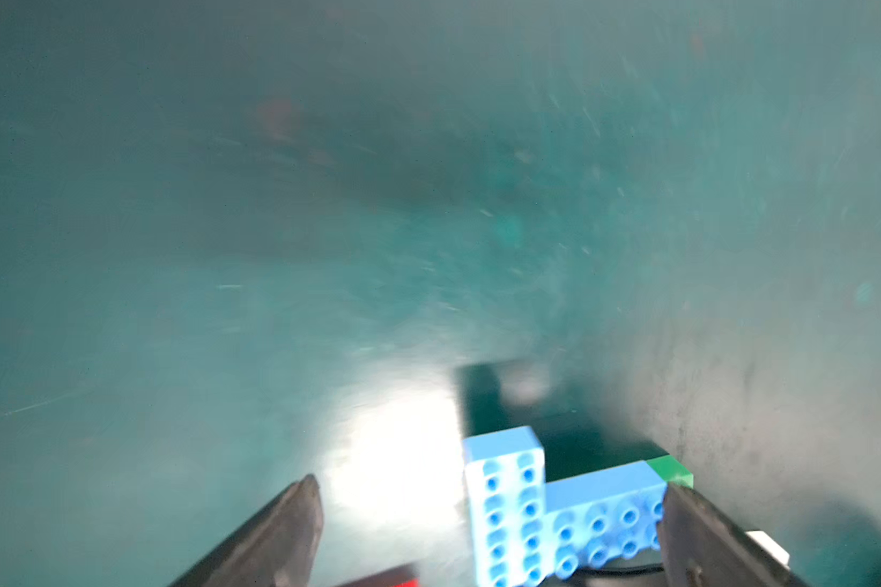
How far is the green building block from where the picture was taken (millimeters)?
About 200 millimetres.
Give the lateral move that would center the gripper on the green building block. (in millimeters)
Best guess: 101 millimetres right.
